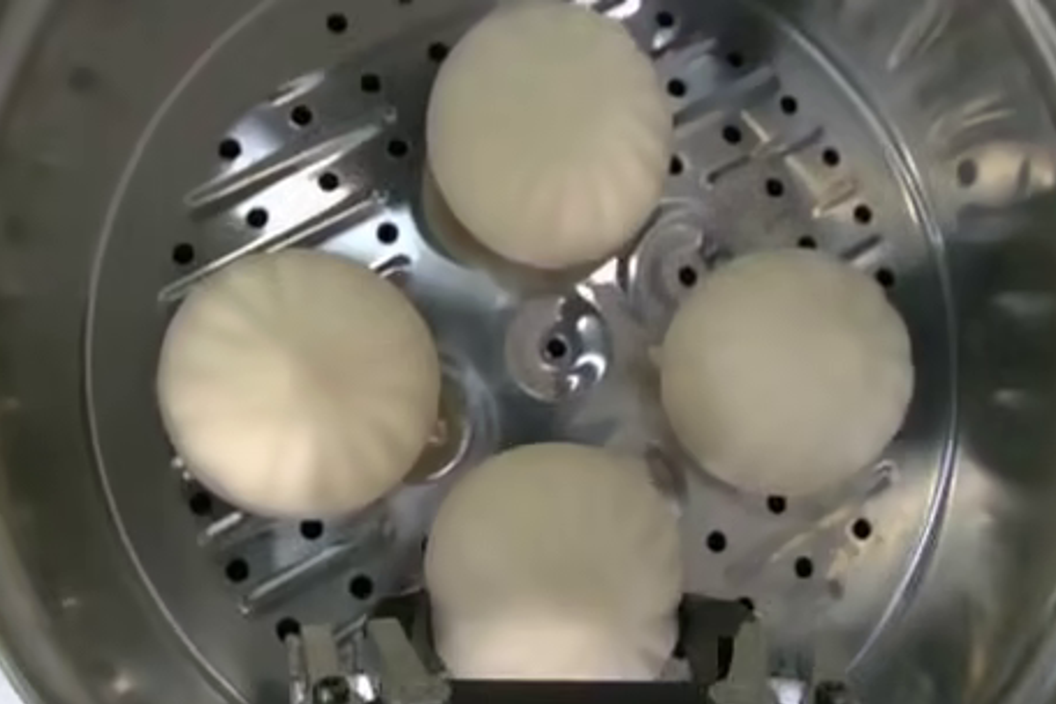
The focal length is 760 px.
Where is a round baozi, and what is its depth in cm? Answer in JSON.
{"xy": [554, 563], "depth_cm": 22.3}
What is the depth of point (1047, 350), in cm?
21.4
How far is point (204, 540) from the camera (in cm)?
22.6
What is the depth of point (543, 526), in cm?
22.6
